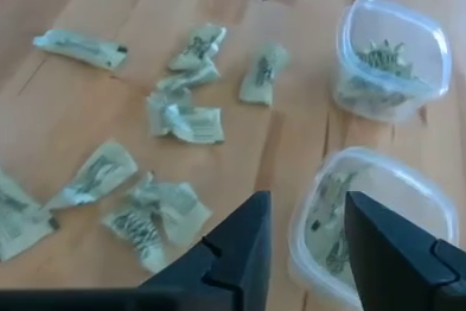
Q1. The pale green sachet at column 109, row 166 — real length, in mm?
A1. 45

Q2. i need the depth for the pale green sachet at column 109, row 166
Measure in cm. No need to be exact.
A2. 23

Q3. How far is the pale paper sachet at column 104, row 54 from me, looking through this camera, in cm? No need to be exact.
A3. 28

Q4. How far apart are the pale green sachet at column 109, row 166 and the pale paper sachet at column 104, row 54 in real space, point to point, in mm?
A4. 92

